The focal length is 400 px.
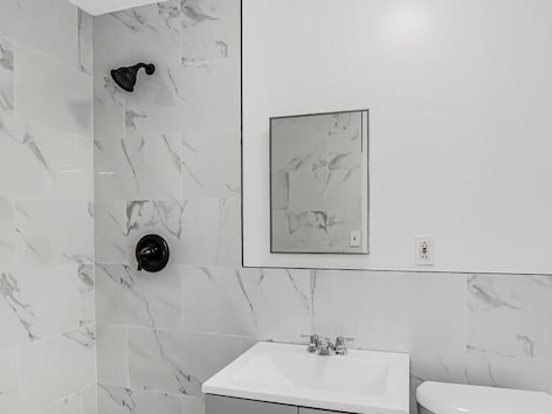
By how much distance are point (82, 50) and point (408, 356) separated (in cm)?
198

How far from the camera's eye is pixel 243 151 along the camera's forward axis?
5.69ft

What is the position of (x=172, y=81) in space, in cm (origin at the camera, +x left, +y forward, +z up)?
(46, 187, 56)

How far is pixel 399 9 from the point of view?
154 centimetres

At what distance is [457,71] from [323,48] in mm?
524

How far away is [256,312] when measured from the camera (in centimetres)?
167

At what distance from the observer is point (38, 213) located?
1.71 m

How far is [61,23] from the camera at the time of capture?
1879mm

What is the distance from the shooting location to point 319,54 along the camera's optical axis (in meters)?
1.64

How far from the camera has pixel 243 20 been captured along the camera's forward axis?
1768 millimetres

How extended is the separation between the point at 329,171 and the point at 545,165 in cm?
76

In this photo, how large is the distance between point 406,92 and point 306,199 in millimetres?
551

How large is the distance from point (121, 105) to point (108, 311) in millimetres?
977

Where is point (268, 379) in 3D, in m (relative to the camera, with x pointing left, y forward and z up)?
(0.03, 1.46, -0.65)

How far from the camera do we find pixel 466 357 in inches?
54.8

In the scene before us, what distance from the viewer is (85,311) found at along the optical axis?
1.92 meters

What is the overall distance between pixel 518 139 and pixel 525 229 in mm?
318

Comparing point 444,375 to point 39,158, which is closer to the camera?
point 444,375

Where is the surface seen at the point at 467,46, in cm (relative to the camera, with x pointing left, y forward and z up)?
(-70, 145, 58)

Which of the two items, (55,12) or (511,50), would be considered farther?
(55,12)

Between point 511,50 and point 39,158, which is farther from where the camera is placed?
point 39,158
